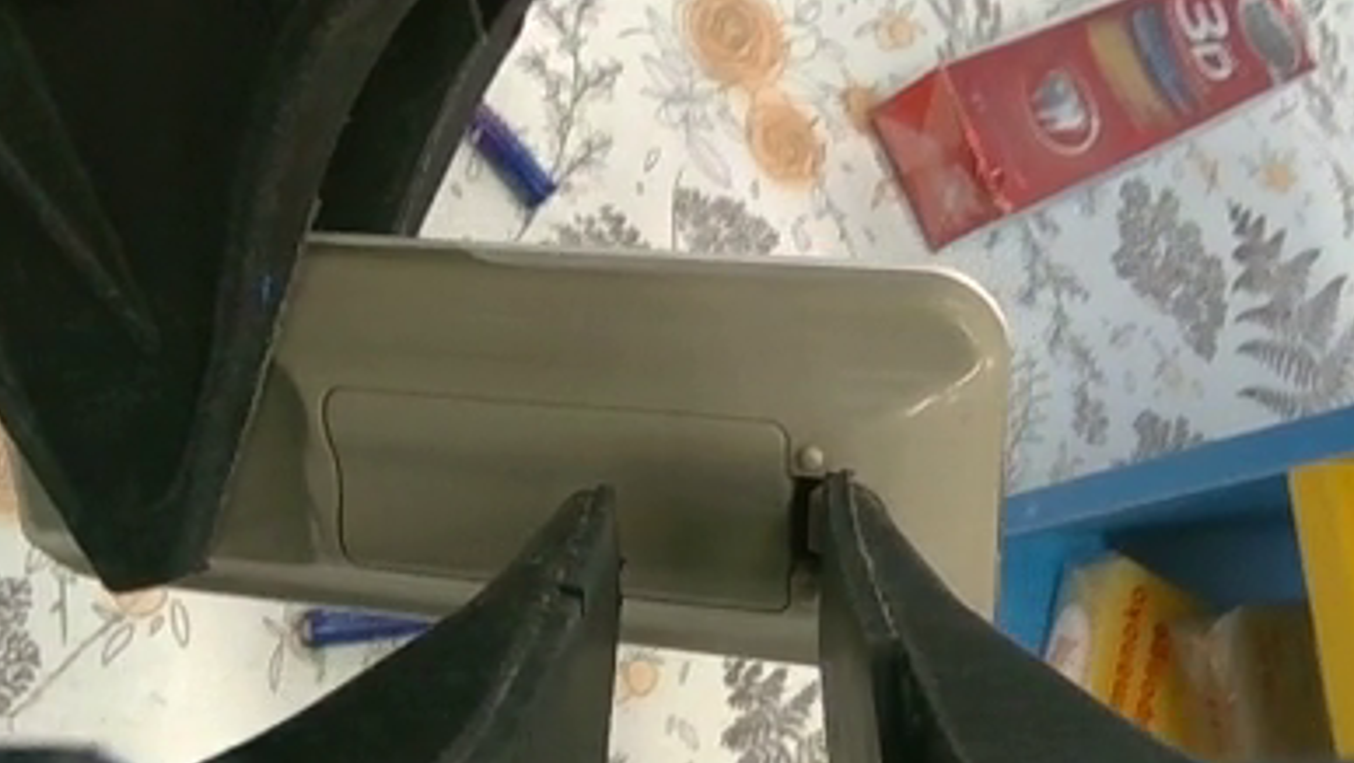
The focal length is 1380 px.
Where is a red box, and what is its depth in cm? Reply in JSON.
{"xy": [1058, 106], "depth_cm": 47.1}
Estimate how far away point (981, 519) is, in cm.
14.9
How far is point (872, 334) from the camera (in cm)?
14.6
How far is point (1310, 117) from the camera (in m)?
0.602
